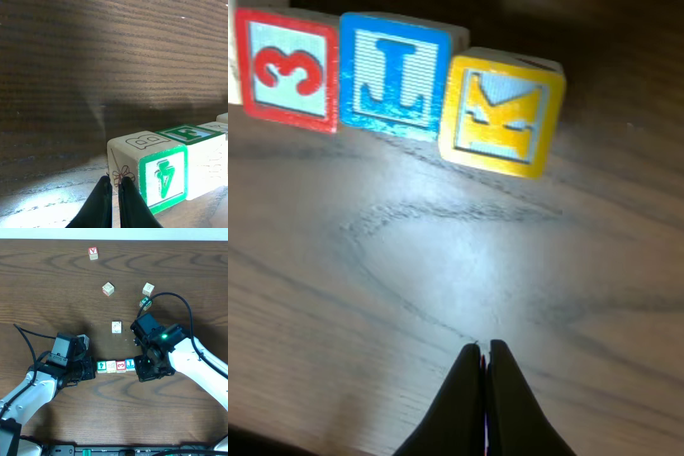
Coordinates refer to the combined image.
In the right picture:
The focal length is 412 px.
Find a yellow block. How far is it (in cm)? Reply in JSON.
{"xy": [501, 113], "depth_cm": 10.8}
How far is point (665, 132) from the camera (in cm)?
13.3
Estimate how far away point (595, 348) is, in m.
0.177
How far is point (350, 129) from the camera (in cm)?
14.9
